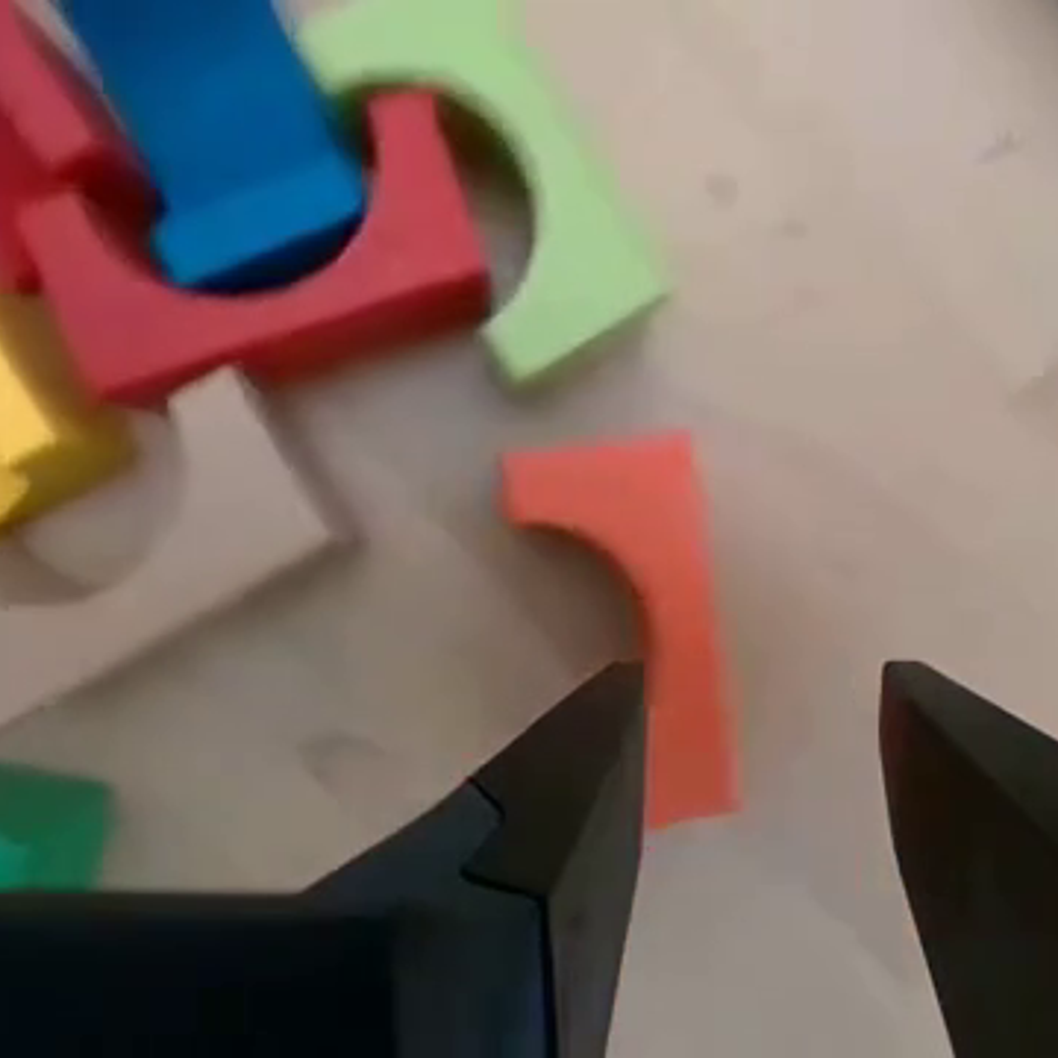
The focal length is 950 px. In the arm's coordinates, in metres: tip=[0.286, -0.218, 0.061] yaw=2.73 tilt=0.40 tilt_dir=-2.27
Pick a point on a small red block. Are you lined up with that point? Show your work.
Small red block: pixel (404, 289)
Going straight down, the gripper lands at: (713, 657)
Offset right in the picture ~ -0.047 m
Offset up in the picture ~ 0.055 m
Picture right, in the arm's axes = (cos(yaw), sin(yaw)) = (cos(2.73), sin(2.73)) = (-0.916, 0.400)
Picture up, in the arm's axes = (-sin(yaw), cos(yaw)) = (-0.400, -0.916)
Move = offset right * picture right + offset up * picture up = -0.047 * (-0.916, 0.400) + 0.055 * (-0.400, -0.916) = (0.021, -0.069) m
New position = tip + move = (0.286, -0.218) + (0.021, -0.069) = (0.307, -0.287) m
Length of the move = sqrt(0.021**2 + (-0.069)**2) = 0.072 m
Lined up (within 0.02 m)? 0.072 >= 0.02, so no
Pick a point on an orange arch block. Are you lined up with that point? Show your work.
Orange arch block: pixel (612, 495)
Going straight down, the gripper lands at: (713, 657)
Offset right in the picture ~ -0.015 m
Offset up in the picture ~ 0.025 m
Picture right, in the arm's axes = (cos(yaw), sin(yaw)) = (cos(2.73), sin(2.73)) = (-0.916, 0.400)
Picture up, in the arm's axes = (-sin(yaw), cos(yaw)) = (-0.400, -0.916)
Move = offset right * picture right + offset up * picture up = -0.015 * (-0.916, 0.400) + 0.025 * (-0.400, -0.916) = (0.004, -0.029) m
New position = tip + move = (0.286, -0.218) + (0.004, -0.029) = (0.290, -0.247) m
Length of the move = sqrt(0.004**2 + (-0.029)**2) = 0.029 m
Lined up (within 0.02 m)? 0.029 >= 0.02, so no
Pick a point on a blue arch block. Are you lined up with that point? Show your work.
Blue arch block: pixel (227, 116)
Going straight down, the gripper lands at: (713, 657)
Offset right in the picture ~ -0.072 m
Offset up in the picture ~ 0.081 m
Picture right, in the arm's axes = (cos(yaw), sin(yaw)) = (cos(2.73), sin(2.73)) = (-0.916, 0.400)
Picture up, in the arm's axes = (-sin(yaw), cos(yaw)) = (-0.400, -0.916)
Move = offset right * picture right + offset up * picture up = -0.072 * (-0.916, 0.400) + 0.081 * (-0.400, -0.916) = (0.034, -0.103) m
New position = tip + move = (0.286, -0.218) + (0.034, -0.103) = (0.320, -0.321) m
Length of the move = sqrt(0.034**2 + (-0.103)**2) = 0.108 m
Lined up (within 0.02 m)? 0.108 >= 0.02, so no
